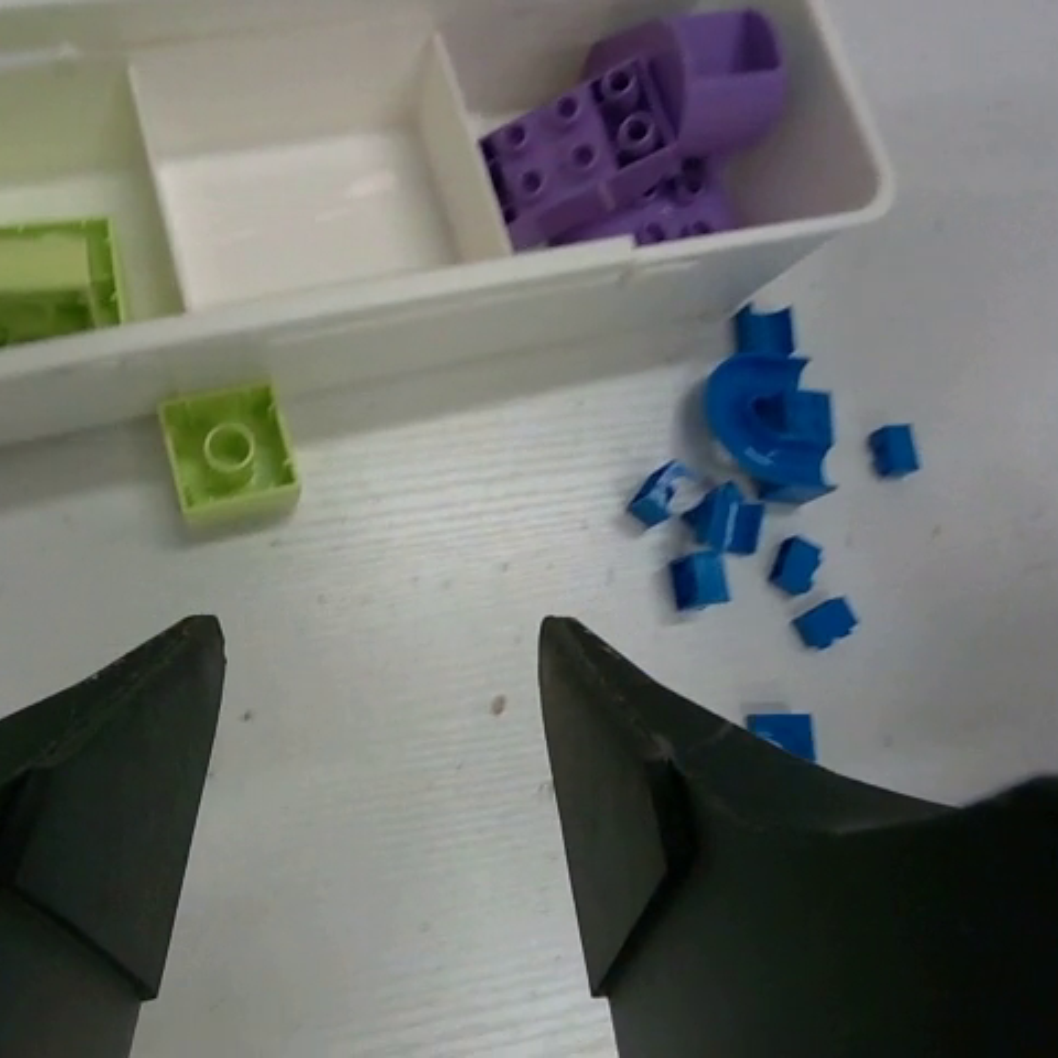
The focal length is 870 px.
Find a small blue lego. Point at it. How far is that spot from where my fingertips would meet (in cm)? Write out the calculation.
Where the fingertips would meet: at (392, 635), depth ≈ 14.9 cm
Small blue lego: at (801, 556), depth ≈ 26.7 cm
Forward = object depth - fingertip depth = 26.7 - 14.9 = 11.8 cm
Right of the fingertips ≈ 12.2 cm
Down from the fingertips ≈ -1.2 cm
Straight-line distance = √(forward² + right² + down²) = √(11.8² + 12.2² + (-1.2)²) = 17.0 cm
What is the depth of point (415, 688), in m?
0.244
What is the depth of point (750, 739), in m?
0.092
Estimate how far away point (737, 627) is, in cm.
26.5
